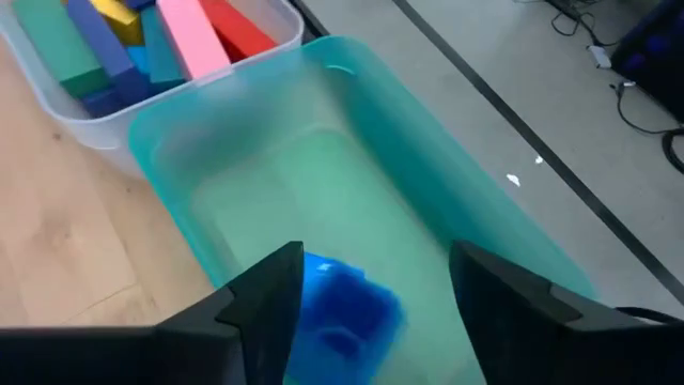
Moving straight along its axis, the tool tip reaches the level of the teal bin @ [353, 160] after 12.6 centimetres.
